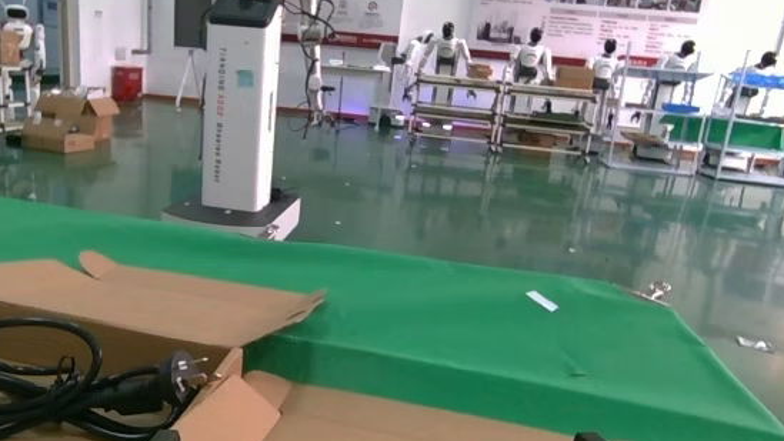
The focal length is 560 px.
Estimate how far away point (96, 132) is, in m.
5.022
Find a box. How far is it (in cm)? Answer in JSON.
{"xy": [570, 77], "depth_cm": 574.7}
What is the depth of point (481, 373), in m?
0.492
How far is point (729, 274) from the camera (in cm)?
309.8
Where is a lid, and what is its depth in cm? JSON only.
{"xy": [199, 310], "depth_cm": 55.3}
